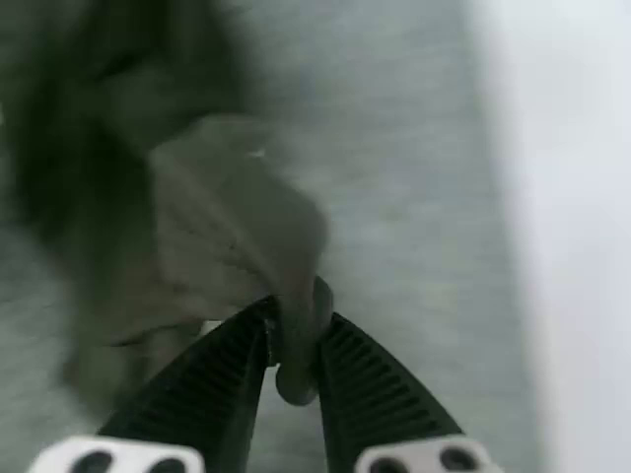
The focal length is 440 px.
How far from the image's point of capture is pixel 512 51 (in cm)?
40.4

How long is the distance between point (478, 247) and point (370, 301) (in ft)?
0.395

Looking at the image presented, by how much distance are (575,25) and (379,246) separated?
0.238m

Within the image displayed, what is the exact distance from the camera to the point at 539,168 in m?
0.407

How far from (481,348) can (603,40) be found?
269 mm

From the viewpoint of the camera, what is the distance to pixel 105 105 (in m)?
0.244

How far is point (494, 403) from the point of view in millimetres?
411

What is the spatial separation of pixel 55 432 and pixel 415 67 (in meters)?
0.356

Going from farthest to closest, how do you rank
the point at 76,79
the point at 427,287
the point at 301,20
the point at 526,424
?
the point at 526,424 > the point at 427,287 > the point at 301,20 > the point at 76,79

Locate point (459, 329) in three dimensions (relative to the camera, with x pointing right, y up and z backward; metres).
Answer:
(0.117, -0.081, -0.389)

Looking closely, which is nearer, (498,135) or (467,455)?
(467,455)

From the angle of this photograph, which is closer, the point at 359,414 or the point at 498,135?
the point at 359,414

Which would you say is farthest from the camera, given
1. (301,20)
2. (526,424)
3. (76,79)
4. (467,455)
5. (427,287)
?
(526,424)

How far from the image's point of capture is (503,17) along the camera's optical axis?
1.321 feet

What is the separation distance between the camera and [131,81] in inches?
9.83

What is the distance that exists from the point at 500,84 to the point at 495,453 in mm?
341

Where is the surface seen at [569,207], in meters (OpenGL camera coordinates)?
(0.214, 0.026, -0.392)

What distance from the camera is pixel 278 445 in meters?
0.317

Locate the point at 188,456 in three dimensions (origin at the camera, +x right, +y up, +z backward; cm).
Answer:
(-2.2, -3.5, -7.2)

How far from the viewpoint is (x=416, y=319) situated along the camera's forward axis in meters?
0.367

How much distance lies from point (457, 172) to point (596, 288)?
0.513 feet

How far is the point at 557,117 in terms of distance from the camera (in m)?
0.384

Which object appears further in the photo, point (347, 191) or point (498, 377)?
point (498, 377)
